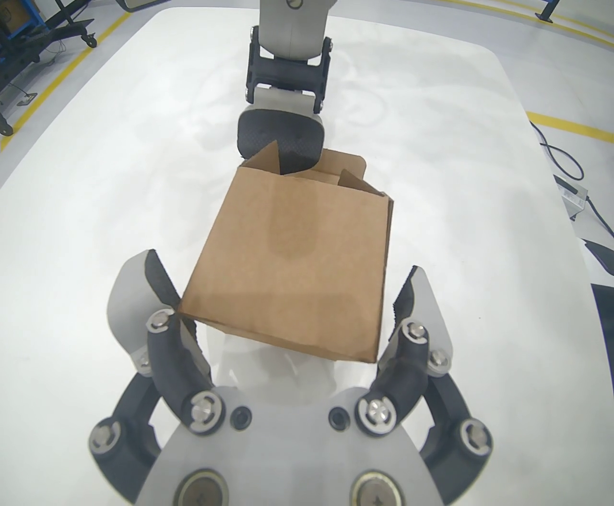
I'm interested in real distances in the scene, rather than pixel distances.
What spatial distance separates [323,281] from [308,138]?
10.6cm

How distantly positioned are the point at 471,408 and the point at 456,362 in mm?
30

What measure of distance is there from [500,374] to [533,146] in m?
0.283

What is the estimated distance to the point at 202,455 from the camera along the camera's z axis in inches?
2.03

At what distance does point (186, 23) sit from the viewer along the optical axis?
0.350 meters

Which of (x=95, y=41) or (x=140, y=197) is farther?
(x=95, y=41)

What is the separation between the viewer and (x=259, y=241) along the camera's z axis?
10.1 centimetres

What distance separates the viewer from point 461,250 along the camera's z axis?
0.198 m

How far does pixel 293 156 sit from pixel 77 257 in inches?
7.81

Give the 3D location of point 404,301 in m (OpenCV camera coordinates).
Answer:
(0.049, 0.019, 0.101)

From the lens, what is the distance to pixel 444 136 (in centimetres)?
25.5

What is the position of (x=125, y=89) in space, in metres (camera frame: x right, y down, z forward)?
(-0.217, -0.216, 0.278)

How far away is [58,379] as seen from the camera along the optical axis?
0.148 meters

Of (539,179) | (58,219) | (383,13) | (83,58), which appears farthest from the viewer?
(383,13)

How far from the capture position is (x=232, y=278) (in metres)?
0.095

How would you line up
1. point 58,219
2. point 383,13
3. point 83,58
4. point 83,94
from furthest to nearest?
point 383,13
point 83,58
point 83,94
point 58,219

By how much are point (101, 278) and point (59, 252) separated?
0.053m

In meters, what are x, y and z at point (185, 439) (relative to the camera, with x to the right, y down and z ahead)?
(-0.027, 0.045, 0.054)

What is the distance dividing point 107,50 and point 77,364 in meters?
2.418

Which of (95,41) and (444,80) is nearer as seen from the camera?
(444,80)

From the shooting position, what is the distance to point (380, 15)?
1637mm

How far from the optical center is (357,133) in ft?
0.823
